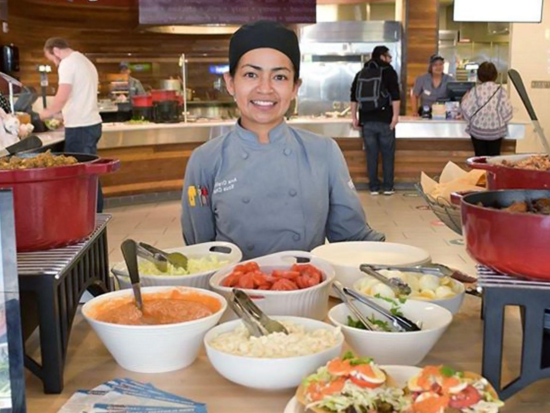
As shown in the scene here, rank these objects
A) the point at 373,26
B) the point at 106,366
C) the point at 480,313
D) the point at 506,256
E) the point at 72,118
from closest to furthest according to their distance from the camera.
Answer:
the point at 506,256, the point at 106,366, the point at 480,313, the point at 72,118, the point at 373,26

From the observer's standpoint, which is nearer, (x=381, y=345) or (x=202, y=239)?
(x=381, y=345)

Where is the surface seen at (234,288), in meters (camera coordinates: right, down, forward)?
(-0.09, 0.18, 1.44)

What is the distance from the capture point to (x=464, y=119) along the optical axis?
317 inches

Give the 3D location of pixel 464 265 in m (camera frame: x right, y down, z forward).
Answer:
(1.44, 0.45, 5.11)

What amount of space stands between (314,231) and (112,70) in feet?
31.0

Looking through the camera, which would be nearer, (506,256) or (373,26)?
(506,256)

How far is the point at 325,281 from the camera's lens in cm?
153

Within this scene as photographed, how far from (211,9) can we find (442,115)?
3213 millimetres

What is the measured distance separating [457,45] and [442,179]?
9.70m

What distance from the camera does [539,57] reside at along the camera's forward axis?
10759 millimetres

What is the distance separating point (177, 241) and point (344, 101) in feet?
17.8

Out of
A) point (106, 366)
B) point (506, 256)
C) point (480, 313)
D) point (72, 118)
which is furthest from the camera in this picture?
point (72, 118)

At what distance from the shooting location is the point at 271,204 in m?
2.08

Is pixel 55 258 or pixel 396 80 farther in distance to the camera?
pixel 396 80

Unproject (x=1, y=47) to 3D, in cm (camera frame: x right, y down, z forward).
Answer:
(-349, -203, 854)

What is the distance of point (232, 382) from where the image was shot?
1.30 metres

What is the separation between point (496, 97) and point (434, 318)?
673cm

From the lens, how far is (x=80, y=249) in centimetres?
145

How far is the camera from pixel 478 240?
48.5 inches

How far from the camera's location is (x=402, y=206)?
7.62 metres

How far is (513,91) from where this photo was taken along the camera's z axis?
10.5 m

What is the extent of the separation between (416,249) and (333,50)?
9057mm
